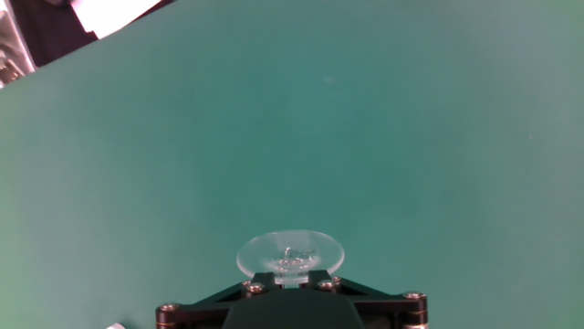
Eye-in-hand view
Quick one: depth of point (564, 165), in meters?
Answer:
It's roughly 0.425 meters from the lens.
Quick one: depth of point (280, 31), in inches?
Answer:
It's about 17.8 inches away.
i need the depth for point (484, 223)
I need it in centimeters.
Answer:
It's 42.5 centimeters away.
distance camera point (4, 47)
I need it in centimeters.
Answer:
The depth is 44.3 centimeters.
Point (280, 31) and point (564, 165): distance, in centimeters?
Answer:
Somewhere around 32.9 centimeters.
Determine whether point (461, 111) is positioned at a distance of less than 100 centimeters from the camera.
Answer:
yes
